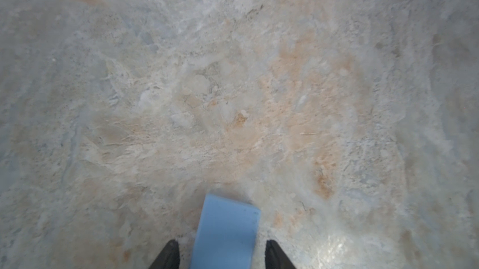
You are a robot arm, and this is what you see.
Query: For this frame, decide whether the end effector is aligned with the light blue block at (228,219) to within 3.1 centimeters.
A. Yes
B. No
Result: A. Yes
